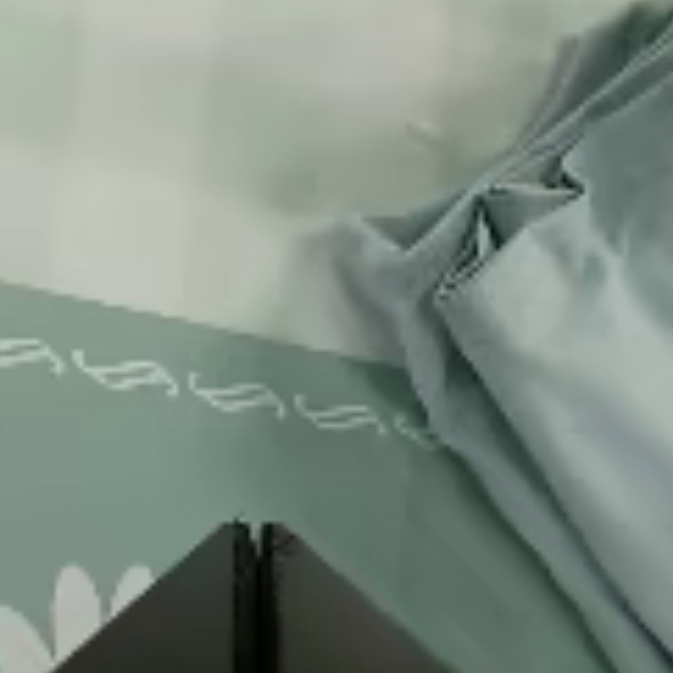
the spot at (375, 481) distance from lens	406 mm.
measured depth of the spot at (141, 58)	390 mm.
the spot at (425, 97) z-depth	433 mm.
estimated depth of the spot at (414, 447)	414 mm.
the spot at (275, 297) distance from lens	399 mm.
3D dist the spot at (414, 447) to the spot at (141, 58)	143 mm.
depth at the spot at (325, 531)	396 mm.
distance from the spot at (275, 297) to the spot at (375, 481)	64 mm.
